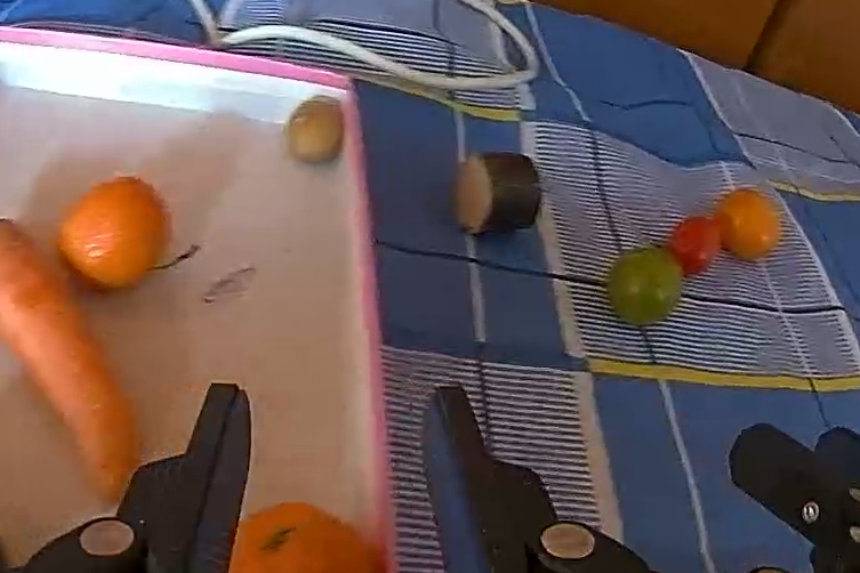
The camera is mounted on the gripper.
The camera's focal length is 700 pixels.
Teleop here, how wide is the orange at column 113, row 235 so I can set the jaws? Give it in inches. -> Around 1.4 inches, I'd say.
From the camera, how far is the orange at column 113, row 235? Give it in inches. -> Its depth is about 8.5 inches.
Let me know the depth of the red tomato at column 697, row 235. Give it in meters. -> About 0.297 meters from the camera.
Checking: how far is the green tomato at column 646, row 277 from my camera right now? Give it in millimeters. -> Maybe 264 millimeters.
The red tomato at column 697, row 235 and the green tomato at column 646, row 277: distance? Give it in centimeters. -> The distance is about 5.7 centimeters.
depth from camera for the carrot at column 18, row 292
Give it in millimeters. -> 195 millimeters or so.
